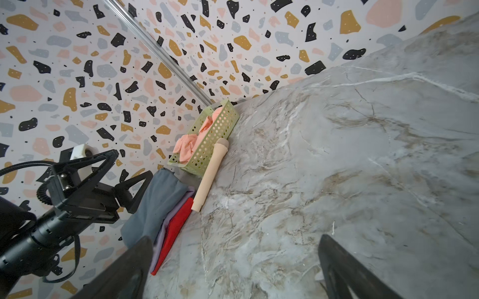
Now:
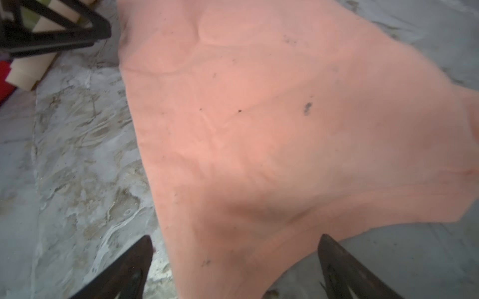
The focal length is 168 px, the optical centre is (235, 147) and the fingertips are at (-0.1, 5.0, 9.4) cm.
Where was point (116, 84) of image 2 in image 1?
[242, 205]
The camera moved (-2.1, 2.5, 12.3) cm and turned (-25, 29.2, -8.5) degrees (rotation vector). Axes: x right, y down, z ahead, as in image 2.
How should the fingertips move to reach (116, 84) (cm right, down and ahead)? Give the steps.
Match in image 1: (242, 205)
Lens distortion: small, but non-square pixels can throw off triangulation
Estimated depth ≈ 23.3 cm
Right of the camera ≈ -16.5 cm
Down from the camera ≈ -8.2 cm
Offset = (right, down, depth) - fingertips = (-16.5, -8.2, 23.3) - (-0.1, 5.0, 9.4) = (-16.4, -13.2, 13.9) cm
Between the fingers? no
